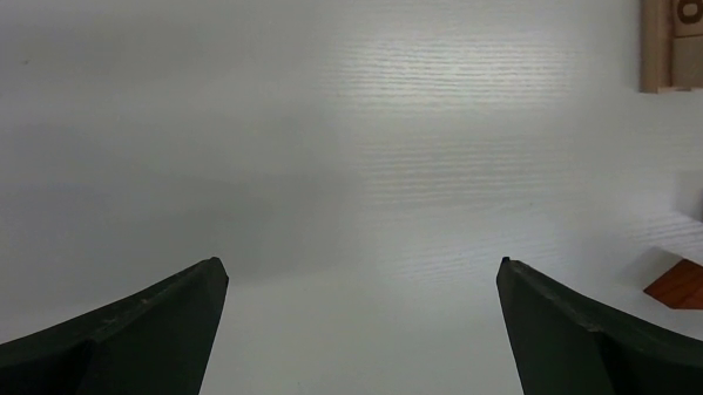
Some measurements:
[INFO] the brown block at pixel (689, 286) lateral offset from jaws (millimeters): 232 right
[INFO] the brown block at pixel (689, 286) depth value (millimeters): 331
